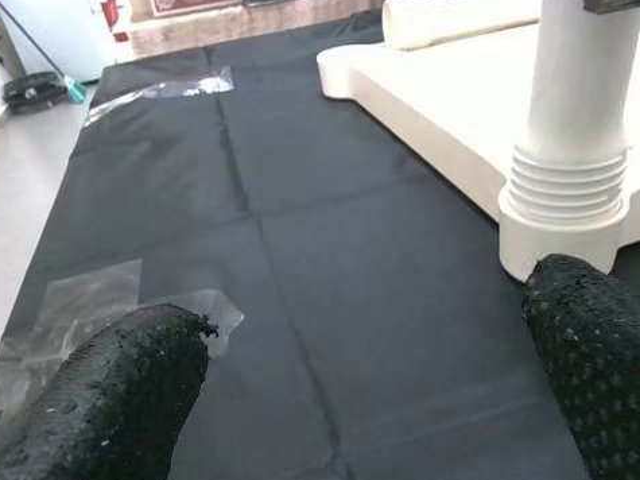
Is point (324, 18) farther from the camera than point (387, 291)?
Yes.
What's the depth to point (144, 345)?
7.7 cm.
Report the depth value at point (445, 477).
18.8 cm.
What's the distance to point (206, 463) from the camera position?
20.8 cm.
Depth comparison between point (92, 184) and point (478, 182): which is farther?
Point (92, 184).
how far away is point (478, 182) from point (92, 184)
30.9 cm.
